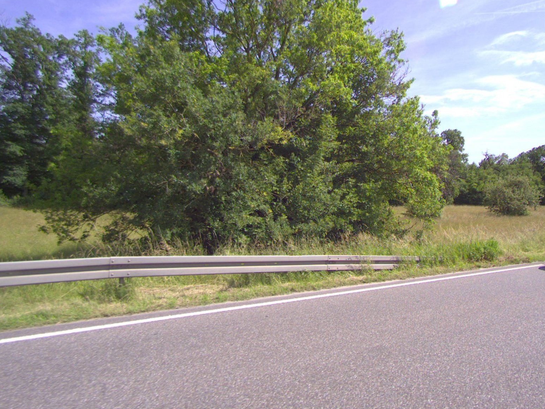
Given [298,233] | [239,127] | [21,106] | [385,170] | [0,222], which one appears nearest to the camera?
[239,127]

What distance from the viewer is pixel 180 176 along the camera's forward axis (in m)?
8.52

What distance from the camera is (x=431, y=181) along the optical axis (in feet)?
41.5

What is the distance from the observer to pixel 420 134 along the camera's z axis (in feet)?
45.9

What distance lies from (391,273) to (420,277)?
1.96 feet

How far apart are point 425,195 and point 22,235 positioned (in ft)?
80.4

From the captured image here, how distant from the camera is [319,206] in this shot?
11809mm

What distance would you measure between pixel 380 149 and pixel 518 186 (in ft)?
130

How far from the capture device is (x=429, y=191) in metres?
15.7

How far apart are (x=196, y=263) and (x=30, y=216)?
102 ft

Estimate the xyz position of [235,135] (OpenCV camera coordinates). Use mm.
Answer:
(-926, -1676, 8930)

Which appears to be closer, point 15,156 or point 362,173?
point 362,173

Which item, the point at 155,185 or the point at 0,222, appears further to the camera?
the point at 0,222

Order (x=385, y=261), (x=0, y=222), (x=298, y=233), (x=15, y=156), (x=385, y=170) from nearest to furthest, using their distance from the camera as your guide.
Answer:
1. (x=385, y=261)
2. (x=298, y=233)
3. (x=385, y=170)
4. (x=0, y=222)
5. (x=15, y=156)

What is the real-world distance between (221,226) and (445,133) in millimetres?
79959

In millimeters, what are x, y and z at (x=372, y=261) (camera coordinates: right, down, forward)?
(2266, 1241, 7781)

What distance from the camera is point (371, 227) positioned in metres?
12.9

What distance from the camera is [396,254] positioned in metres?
8.08

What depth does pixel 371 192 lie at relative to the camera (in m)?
14.1

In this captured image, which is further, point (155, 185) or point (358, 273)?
point (155, 185)

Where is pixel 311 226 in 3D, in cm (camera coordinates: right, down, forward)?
(125, 66, 1088)

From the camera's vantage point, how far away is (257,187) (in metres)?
8.10

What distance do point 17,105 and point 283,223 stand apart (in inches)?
1787
